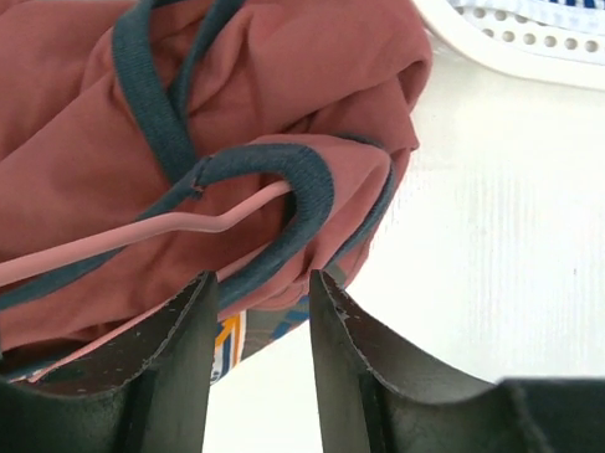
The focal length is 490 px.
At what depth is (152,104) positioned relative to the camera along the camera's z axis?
0.625 ft

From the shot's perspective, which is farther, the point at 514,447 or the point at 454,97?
the point at 454,97

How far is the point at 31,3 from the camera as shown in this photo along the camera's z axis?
19.4cm

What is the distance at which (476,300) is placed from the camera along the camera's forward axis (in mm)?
290

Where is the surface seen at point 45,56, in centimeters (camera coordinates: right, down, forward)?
(-10.6, -7.0, 19.2)

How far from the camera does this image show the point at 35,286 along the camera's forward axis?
167 mm

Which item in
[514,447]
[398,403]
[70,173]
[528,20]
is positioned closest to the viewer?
[514,447]

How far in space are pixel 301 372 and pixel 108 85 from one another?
187mm

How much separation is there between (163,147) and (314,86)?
66 mm

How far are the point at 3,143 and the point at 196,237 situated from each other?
0.305 feet

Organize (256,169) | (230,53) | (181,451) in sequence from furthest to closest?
(230,53)
(256,169)
(181,451)

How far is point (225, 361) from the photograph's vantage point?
22.0 cm

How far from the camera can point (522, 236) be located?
0.944 feet

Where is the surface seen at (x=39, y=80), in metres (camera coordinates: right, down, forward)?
(-0.108, -0.060, 0.191)

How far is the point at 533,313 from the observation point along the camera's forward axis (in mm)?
294

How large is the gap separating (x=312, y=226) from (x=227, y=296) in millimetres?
39

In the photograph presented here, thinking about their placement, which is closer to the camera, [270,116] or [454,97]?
[270,116]

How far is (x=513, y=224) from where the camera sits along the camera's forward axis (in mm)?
286

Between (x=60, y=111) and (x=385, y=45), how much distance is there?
0.437ft

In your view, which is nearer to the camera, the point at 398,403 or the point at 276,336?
the point at 398,403

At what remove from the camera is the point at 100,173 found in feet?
0.607

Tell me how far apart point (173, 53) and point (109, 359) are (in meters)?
0.169

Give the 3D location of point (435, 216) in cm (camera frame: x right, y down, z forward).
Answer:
(7.5, -0.6, 28.1)
